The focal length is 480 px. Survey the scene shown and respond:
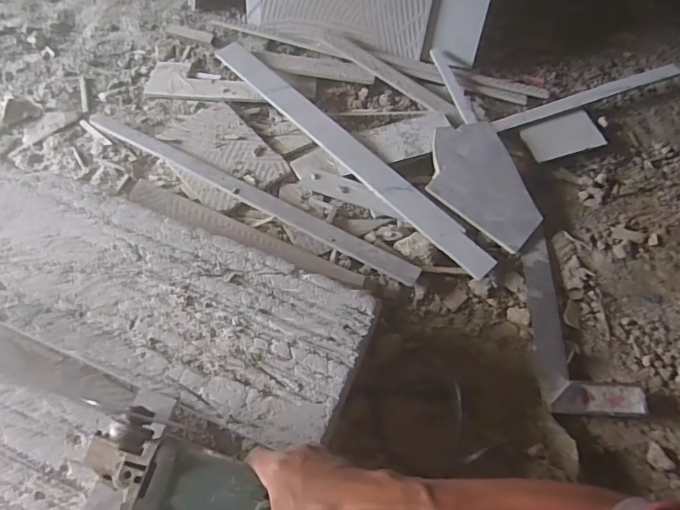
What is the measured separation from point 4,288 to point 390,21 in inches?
28.29

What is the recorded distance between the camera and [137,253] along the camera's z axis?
588 millimetres

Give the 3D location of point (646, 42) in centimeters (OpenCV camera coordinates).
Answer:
(60.7, -42.1, 94.9)

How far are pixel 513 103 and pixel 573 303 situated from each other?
0.381 metres

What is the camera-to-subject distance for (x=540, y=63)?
2.987 ft

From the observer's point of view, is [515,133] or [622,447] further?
[515,133]

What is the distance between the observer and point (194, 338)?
54.5cm

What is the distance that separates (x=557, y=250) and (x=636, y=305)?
13.2 centimetres

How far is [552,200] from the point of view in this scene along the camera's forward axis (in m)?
0.751

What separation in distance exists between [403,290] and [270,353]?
22.6cm

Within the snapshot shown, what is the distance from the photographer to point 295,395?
20.41 inches

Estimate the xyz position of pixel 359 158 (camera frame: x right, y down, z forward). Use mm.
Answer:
(31, -152, 756)

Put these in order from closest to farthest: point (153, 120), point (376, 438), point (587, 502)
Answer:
point (587, 502) < point (376, 438) < point (153, 120)

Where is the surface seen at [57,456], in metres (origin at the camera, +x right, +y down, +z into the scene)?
(-0.289, 0.206, 0.490)

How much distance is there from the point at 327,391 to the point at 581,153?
1.973 ft

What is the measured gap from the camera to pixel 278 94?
811 millimetres

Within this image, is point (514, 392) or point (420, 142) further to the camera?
point (420, 142)

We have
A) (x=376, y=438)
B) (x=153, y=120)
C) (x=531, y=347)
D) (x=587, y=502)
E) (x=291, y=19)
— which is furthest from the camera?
(x=291, y=19)

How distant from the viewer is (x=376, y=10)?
0.841 meters

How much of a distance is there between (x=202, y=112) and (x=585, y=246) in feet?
2.144

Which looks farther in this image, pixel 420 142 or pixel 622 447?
pixel 420 142

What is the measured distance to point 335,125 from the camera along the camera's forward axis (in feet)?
2.561

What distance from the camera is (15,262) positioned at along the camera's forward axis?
0.582 metres
